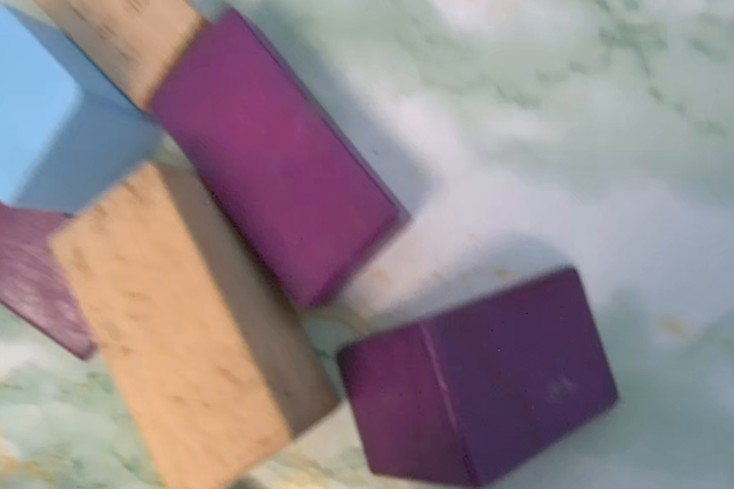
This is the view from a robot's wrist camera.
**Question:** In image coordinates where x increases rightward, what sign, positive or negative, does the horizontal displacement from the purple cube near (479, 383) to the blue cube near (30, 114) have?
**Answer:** negative

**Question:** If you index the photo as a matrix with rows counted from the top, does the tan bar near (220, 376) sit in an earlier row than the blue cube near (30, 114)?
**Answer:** no

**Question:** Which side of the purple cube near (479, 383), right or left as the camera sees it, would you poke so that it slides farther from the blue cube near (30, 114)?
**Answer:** left

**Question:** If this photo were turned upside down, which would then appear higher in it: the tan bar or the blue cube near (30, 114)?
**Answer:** the tan bar

